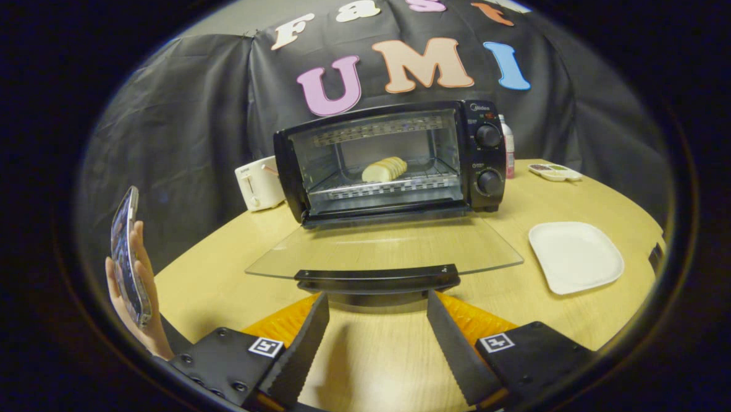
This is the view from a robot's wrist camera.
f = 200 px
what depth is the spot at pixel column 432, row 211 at 29.2 cm.
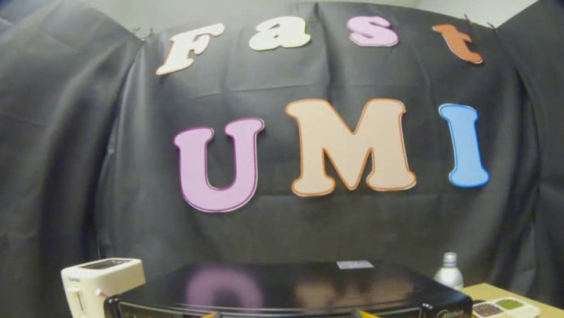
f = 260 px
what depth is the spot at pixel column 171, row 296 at 19.3 cm.
